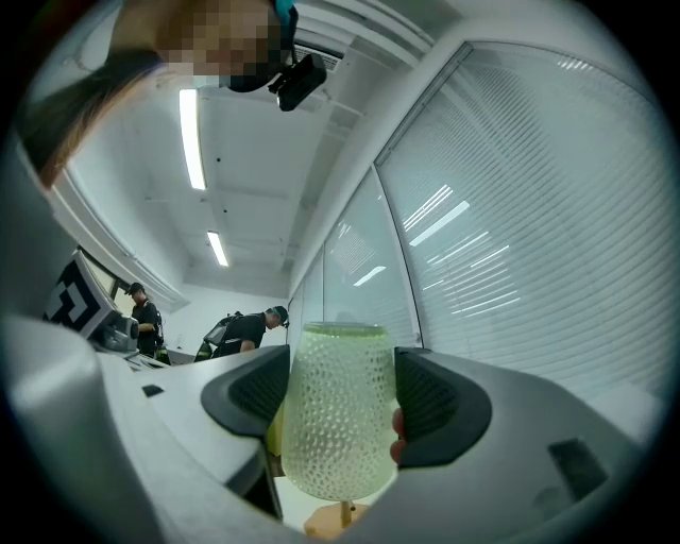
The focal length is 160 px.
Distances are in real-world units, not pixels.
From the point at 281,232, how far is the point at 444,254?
3322 millimetres

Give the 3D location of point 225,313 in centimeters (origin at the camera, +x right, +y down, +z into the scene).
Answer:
(-313.5, 122.5, 375.8)

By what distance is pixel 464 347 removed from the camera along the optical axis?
15.09 inches

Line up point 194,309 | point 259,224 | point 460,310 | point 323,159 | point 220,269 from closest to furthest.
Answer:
point 460,310
point 323,159
point 259,224
point 194,309
point 220,269

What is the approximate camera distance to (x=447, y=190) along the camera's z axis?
1.689ft

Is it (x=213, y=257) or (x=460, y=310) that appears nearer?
(x=460, y=310)

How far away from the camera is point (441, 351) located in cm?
45.2

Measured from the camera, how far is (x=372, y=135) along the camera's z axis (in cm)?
109.0

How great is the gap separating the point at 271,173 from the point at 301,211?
0.90 meters

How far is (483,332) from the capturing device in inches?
13.54

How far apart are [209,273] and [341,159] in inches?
182.00

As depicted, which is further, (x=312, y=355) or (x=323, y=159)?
(x=323, y=159)

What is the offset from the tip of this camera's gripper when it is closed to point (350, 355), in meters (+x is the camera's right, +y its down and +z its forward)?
(0.012, -0.011, -0.035)

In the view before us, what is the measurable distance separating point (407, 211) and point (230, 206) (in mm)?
3116

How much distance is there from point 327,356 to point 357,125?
2193 mm

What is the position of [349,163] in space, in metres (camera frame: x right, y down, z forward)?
(0.090, -1.118, 1.505)

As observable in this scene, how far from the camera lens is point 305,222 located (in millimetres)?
3131

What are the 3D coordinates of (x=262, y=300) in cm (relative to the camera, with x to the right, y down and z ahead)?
(-226.0, 90.3, 436.7)

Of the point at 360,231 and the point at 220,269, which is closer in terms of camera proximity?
the point at 360,231

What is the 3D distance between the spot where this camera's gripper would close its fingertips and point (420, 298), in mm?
577

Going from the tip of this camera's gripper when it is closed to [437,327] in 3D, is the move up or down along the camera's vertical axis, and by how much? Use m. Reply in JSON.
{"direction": "down", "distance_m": 0.151}

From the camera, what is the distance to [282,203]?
262.7cm

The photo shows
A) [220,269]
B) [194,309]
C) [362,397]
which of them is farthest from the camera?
[220,269]

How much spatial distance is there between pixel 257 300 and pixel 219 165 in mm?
3554

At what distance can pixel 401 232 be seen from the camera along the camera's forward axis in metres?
0.74

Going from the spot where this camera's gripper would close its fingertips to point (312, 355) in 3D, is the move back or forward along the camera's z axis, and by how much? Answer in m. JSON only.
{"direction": "back", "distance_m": 0.033}

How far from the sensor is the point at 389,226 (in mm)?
824
